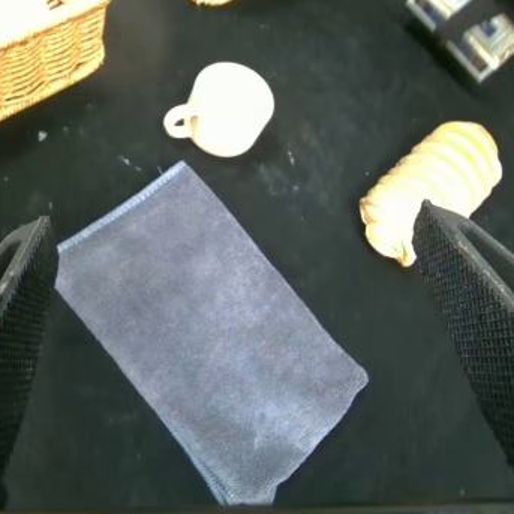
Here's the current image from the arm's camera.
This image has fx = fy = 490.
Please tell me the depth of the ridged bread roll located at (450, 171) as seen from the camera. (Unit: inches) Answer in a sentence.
The distance from the camera to the ridged bread roll located at (450, 171) is 13.8 inches.
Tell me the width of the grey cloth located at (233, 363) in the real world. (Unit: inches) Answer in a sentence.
To fit around the grey cloth located at (233, 363), the fingers should spread 4.4 inches.
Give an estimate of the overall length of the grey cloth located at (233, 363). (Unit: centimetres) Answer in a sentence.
The longest side of the grey cloth located at (233, 363) is approximately 17.7 centimetres.
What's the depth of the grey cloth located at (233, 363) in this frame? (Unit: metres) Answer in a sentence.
The grey cloth located at (233, 363) appears at a camera distance of 0.272 metres.
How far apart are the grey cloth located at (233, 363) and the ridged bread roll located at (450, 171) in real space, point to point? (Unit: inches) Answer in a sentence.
The grey cloth located at (233, 363) and the ridged bread roll located at (450, 171) are 8.5 inches apart.
